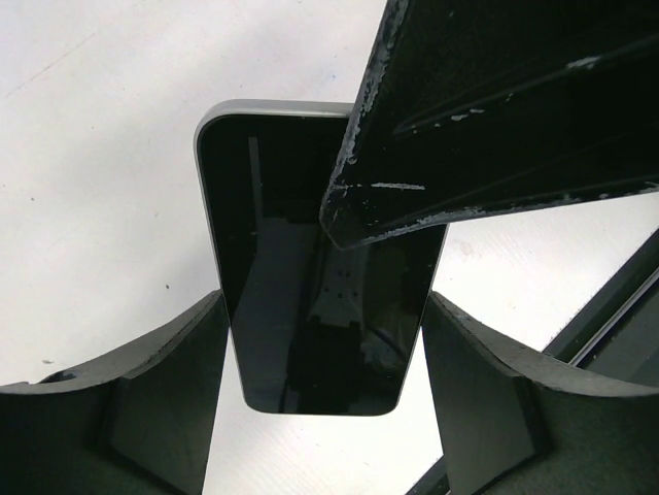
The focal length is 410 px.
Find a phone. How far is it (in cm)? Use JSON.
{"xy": [325, 317], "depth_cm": 14.9}
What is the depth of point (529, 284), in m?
0.359
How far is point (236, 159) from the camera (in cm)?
10.4
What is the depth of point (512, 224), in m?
0.359
